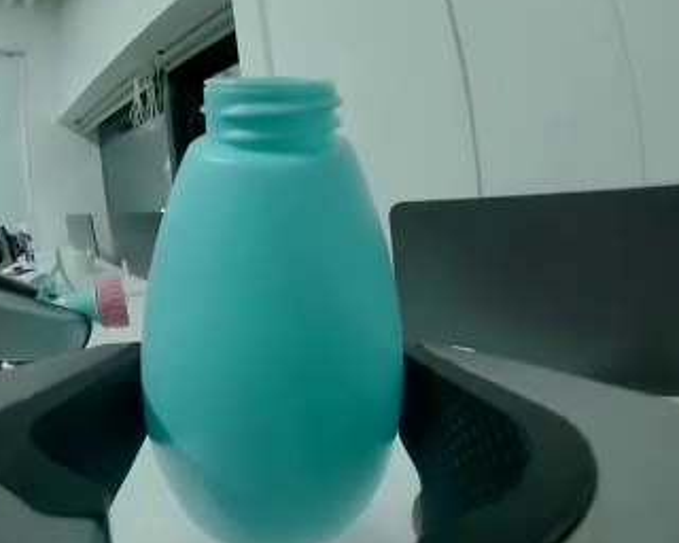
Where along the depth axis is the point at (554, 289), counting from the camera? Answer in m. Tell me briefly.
Looks like 0.352 metres.
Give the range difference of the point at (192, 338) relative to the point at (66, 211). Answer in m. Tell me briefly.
Something like -1.806 metres.
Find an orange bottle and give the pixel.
I can't see the orange bottle here.
